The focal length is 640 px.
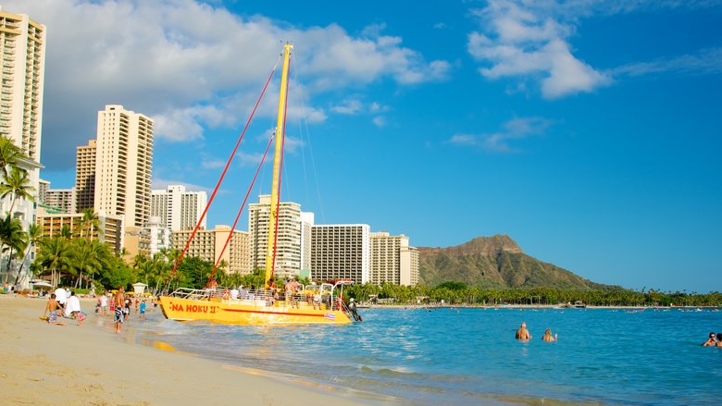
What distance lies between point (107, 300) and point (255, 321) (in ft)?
75.7

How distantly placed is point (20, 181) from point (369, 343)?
5236 centimetres

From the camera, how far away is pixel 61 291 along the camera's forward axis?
30.7 meters

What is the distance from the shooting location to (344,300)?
5098 centimetres

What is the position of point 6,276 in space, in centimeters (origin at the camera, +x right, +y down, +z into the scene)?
(-4131, 863, 7510)

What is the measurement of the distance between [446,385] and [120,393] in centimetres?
855

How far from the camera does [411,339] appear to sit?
36900 millimetres

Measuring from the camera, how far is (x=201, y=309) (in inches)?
1421

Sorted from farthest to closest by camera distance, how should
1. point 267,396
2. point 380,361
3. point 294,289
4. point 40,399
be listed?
point 294,289, point 380,361, point 267,396, point 40,399

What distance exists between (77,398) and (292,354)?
1470 cm

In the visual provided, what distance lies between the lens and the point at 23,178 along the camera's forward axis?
68.3 metres

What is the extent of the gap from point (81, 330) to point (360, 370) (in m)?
13.3

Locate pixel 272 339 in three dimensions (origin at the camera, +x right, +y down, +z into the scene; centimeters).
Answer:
(-405, 629, 2942)

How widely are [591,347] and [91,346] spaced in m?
24.1

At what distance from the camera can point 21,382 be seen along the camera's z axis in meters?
8.67

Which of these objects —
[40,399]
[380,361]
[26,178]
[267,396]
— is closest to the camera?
[40,399]

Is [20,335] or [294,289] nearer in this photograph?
[20,335]

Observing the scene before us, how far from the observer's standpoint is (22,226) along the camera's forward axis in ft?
253

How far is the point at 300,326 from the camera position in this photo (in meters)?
40.2

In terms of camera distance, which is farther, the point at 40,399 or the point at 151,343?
the point at 151,343

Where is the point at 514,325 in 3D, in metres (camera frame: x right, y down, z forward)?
(16.35, 13.04, 67.85)

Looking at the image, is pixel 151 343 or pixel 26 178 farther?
pixel 26 178

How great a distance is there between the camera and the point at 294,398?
10890 millimetres
